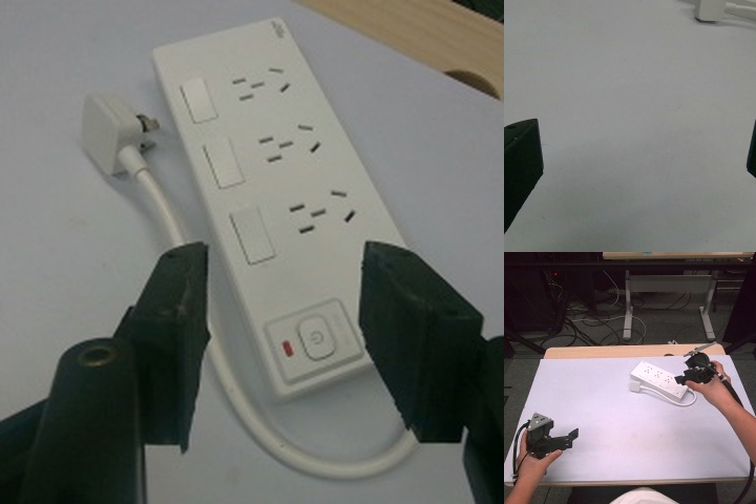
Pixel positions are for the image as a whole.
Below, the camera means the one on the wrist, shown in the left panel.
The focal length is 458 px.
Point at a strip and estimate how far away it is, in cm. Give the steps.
Location: (277, 221)
Opposite edges: (213, 226), (364, 170)
Size in pixels = sqrt((364 - 213)^2 + (226 - 170)^2) = 161 px
True size: about 8.4 cm
Depth = focal length * true size / size in pixels = 458 * 8.4 / 161 = 23.9 cm
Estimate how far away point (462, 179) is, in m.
0.266
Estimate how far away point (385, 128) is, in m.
0.280
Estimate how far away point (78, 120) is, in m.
0.283
